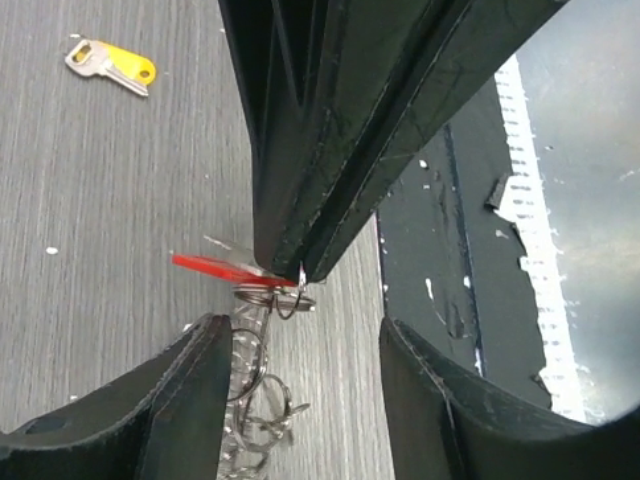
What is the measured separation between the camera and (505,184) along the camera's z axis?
361mm

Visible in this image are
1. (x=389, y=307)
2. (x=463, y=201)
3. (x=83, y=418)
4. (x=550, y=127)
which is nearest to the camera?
(x=83, y=418)

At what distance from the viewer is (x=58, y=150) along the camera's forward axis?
30.0 cm

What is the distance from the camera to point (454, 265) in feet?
1.10

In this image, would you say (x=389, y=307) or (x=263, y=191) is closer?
(x=263, y=191)

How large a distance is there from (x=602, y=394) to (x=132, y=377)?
325mm

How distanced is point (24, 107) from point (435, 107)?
0.29m

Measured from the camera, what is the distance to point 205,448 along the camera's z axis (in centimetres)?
10.9

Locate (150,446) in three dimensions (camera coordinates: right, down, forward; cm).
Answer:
(-2.4, 2.9, 7.2)

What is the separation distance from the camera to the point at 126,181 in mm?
303

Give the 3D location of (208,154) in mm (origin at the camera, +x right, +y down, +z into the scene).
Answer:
(-69, -53, 322)

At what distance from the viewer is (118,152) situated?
0.31m

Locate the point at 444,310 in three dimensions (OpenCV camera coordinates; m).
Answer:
(0.078, 0.044, 0.323)

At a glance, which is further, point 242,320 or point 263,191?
point 242,320

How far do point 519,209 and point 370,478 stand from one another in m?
0.20

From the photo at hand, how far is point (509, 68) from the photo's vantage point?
40.5cm

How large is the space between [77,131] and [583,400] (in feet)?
1.15

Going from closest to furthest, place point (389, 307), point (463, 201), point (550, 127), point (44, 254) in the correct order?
point (44, 254) → point (389, 307) → point (463, 201) → point (550, 127)

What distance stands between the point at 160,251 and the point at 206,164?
62 mm

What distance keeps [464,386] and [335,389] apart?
8.15 inches

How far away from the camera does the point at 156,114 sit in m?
0.32

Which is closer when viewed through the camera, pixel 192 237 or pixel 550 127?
pixel 192 237

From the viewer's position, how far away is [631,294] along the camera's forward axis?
1.179 feet
